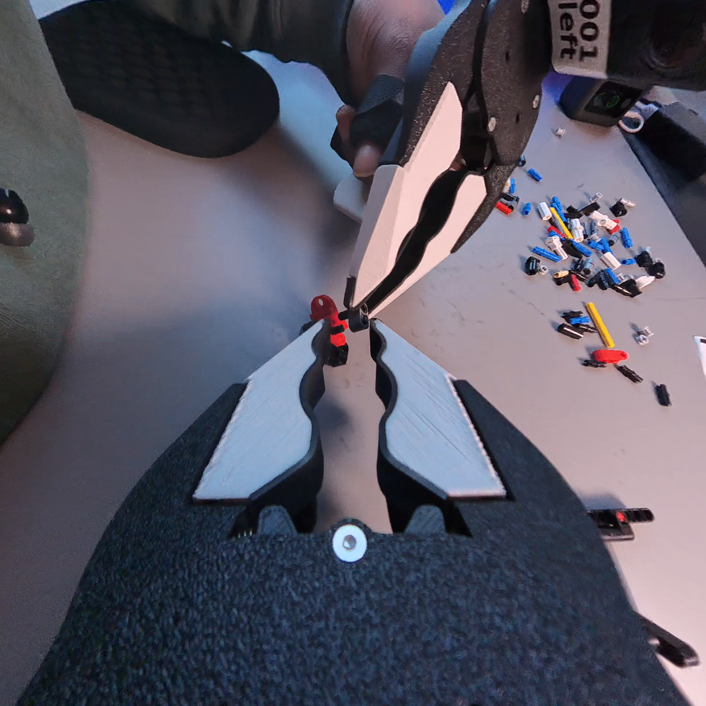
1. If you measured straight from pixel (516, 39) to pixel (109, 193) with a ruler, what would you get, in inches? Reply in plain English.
Best guess: 9.6 inches.
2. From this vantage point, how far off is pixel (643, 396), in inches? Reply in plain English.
Roughly 8.6 inches from the viewpoint.
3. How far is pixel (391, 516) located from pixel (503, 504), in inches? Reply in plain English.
Around 4.1 inches.
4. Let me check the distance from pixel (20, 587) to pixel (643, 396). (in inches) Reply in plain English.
About 14.3 inches apart.
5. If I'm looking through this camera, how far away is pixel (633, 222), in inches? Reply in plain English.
The camera is 12.2 inches from pixel (633, 222).
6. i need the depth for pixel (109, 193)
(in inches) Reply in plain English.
About 7.7 inches from the camera.
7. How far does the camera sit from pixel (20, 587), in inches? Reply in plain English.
I'd estimate 4.5 inches.
